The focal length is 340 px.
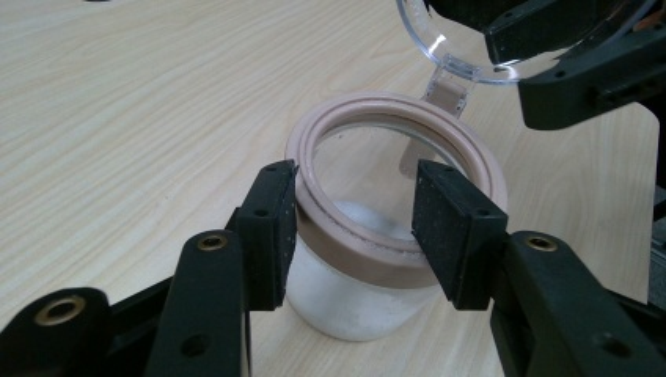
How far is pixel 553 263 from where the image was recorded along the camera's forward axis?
6.4cm

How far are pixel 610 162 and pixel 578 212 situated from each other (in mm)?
78

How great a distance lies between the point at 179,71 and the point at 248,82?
5.6 cm

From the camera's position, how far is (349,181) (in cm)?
23.1

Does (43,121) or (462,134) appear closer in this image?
(462,134)

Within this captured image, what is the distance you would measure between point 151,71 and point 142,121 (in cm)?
5.9

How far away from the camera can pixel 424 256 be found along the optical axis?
0.101 m

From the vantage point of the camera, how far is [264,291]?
8.1 cm

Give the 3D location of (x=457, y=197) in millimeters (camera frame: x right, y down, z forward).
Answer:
(31, 2, 84)

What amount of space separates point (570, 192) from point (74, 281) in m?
0.325

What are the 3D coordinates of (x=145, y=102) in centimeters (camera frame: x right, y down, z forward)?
(-13.9, -6.4, 25.1)

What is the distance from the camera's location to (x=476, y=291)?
79mm

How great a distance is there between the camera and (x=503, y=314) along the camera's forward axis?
6.9 centimetres

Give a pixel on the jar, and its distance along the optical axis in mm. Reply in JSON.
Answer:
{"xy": [369, 289], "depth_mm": 122}

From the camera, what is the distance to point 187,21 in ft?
1.061

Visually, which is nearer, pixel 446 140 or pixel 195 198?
pixel 446 140

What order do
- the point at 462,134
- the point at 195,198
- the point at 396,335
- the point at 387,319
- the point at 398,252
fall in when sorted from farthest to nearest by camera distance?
the point at 195,198
the point at 396,335
the point at 387,319
the point at 462,134
the point at 398,252

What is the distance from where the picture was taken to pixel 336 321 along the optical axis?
15.2cm
